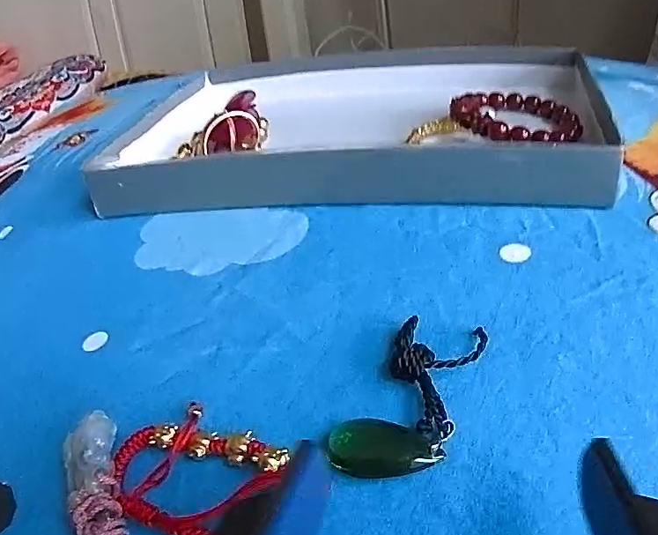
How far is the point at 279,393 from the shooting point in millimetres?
178

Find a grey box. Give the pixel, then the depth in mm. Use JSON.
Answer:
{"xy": [363, 188], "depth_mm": 255}

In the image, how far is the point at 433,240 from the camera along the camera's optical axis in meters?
0.23

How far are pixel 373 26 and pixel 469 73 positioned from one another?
584 millimetres

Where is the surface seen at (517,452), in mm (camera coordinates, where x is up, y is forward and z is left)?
(-52, 141, -52)

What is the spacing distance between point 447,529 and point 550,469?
0.03 metres

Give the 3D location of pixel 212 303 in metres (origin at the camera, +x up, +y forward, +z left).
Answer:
(-0.014, 0.224, 0.049)

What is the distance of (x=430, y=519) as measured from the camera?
0.429 ft

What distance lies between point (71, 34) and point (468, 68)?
1130 mm

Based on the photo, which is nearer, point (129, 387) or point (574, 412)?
point (574, 412)

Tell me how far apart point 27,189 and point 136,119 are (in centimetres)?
11.3

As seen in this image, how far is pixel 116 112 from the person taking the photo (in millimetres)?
479

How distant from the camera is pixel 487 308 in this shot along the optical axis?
18.9cm

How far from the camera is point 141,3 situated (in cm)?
101.7

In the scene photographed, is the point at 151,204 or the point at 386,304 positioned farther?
the point at 151,204

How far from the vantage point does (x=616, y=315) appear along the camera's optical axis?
17.4cm

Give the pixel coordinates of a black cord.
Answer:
[425, 368]

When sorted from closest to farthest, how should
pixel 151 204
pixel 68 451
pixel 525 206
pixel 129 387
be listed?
pixel 68 451 < pixel 129 387 < pixel 525 206 < pixel 151 204

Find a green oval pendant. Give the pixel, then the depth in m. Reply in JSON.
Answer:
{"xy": [380, 452], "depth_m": 0.146}

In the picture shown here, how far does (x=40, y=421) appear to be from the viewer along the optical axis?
0.19 metres
